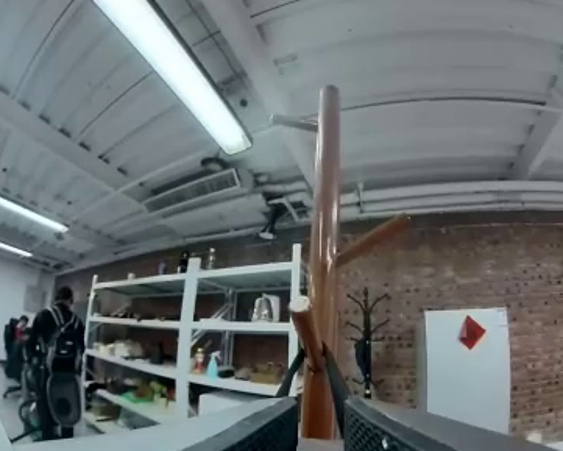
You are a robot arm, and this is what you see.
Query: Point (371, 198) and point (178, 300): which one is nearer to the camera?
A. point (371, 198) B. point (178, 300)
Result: A
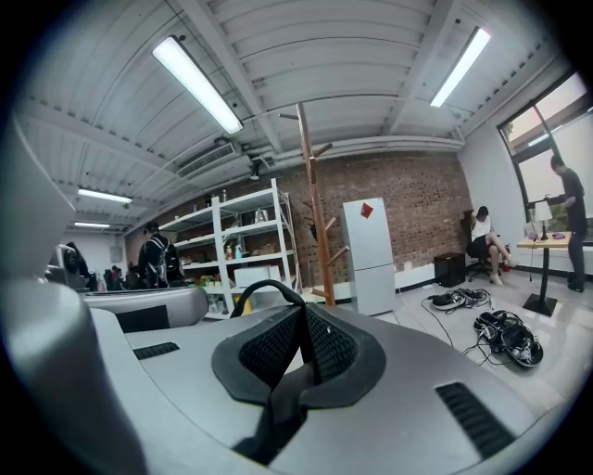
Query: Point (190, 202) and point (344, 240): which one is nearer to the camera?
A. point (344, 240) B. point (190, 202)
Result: A
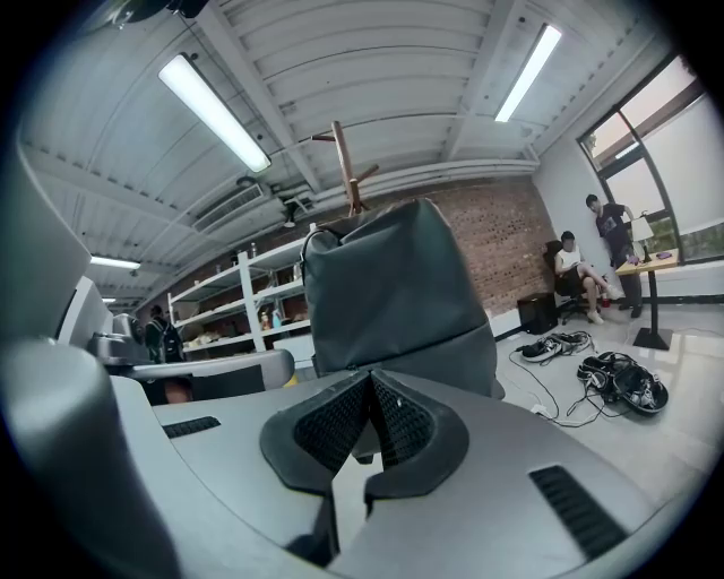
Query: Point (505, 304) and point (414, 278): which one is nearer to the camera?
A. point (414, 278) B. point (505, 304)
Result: A
